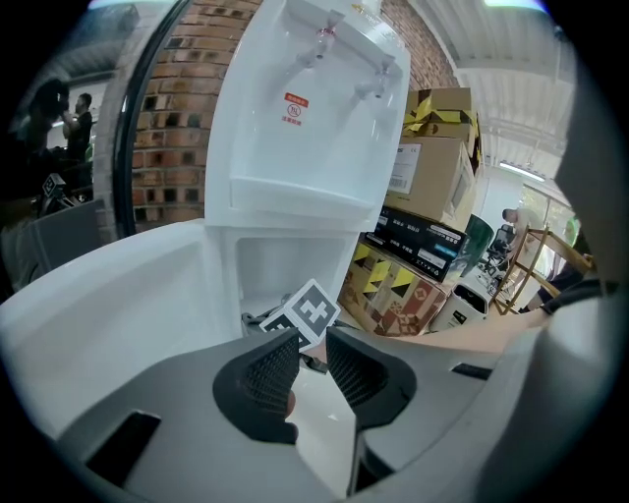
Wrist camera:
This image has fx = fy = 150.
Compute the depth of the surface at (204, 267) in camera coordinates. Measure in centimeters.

16.5 centimeters

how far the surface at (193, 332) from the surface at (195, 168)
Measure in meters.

0.454 meters

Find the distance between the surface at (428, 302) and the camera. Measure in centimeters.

33.4 centimeters

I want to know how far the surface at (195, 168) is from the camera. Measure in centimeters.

34.8 centimeters

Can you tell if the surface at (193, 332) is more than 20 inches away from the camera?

nope

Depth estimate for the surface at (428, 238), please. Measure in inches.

14.8 inches

